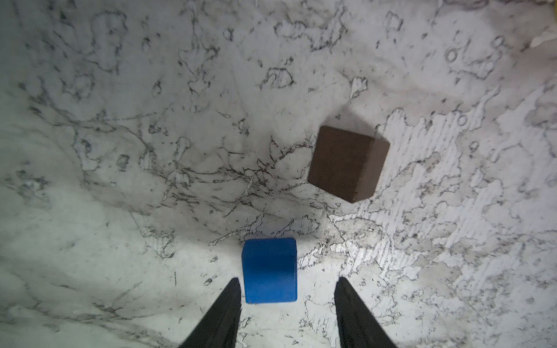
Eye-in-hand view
Query: Determine the physical width of the small blue painted wooden cube at <269, 270>. Report lengths in cm. Roughly is fine. Just the number.
Result: 3
Query: What's the straight distance from the small blue painted wooden cube at <269, 270> over to the marble bench at <121, 151>? Report lengths in cm. Roughly is fine. Just the number.
Result: 10
Query: Find the distance between the small blue painted wooden cube at <269, 270> and the camera. Report lengths in cm. Roughly is fine. Just the number.
Result: 10
Query: How far off is the marble bench at <121, 151> from whoever took this picture? Report lengths in cm. Roughly is fine. Just the number.
Result: 10
